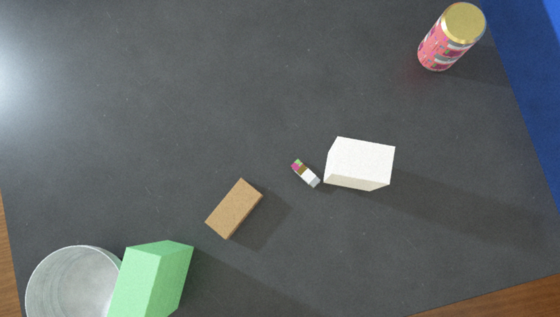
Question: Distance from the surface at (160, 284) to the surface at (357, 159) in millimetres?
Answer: 309

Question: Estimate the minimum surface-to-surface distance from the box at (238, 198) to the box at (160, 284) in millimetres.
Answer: 46

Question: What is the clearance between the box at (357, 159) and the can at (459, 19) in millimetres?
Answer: 188

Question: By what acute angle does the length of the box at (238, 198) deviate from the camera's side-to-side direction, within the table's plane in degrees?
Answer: 51

